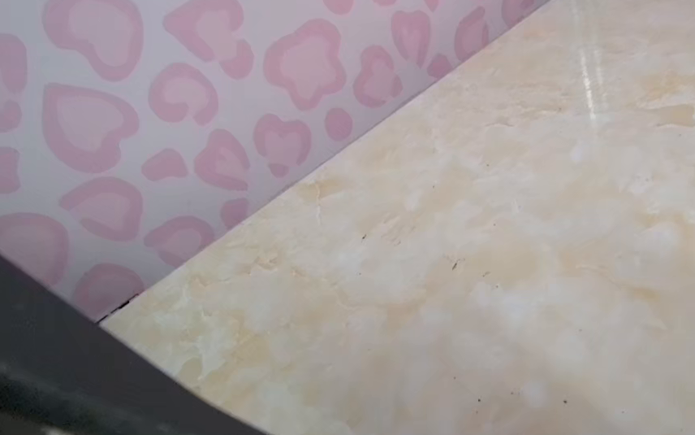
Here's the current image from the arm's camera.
Weighing the point at <508, 280> against the point at <85, 134> for camera distance, the nearer is the point at <508, 280>.
The depth of the point at <435, 41> is 0.680m.
Out of the point at <497, 26> and the point at <171, 162>, closest to the camera is the point at <171, 162>.
The camera is separated from the point at <664, 237> by 0.301m.
A string stretched from the point at <435, 41> to the point at <171, 162> would measure 0.325m.
The distance from the point at <664, 237> to the point at <508, 280> is 0.100m.
The actual distance between the point at <497, 26> and the point at <296, 21> is close to 0.268m.
